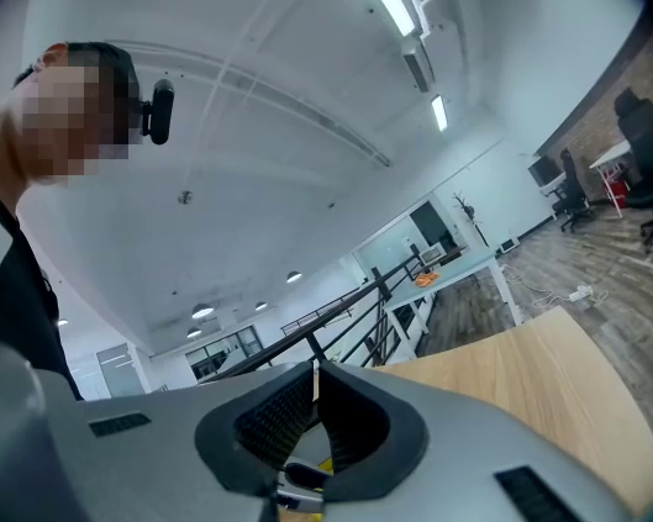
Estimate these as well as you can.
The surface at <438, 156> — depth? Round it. Around 4.0 meters
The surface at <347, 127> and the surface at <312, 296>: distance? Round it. Around 6.2 meters
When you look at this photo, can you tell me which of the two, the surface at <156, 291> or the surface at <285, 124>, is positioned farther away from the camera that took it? The surface at <156, 291>
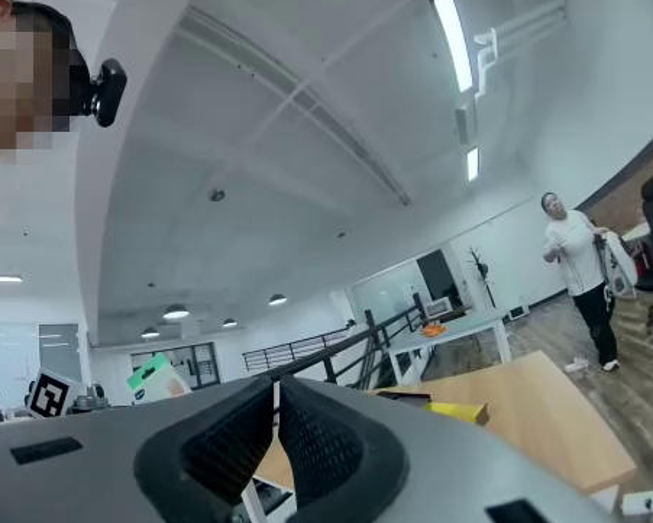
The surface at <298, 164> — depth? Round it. Around 3.1 meters
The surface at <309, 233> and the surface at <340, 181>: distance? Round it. Around 1.9 meters
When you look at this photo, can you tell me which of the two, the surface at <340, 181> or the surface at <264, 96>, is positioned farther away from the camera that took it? The surface at <340, 181>
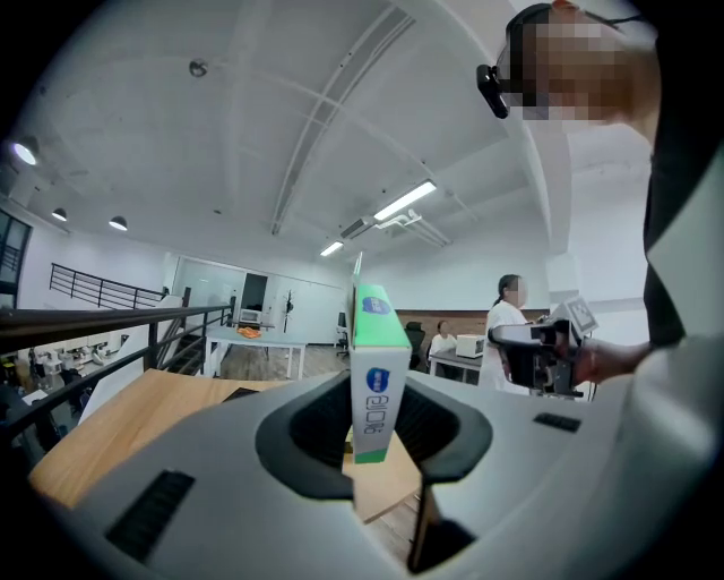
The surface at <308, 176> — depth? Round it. Around 2.6 meters
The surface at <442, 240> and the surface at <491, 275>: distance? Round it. Around 1.2 meters
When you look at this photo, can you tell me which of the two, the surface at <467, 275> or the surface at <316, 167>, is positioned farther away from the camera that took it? The surface at <467, 275>
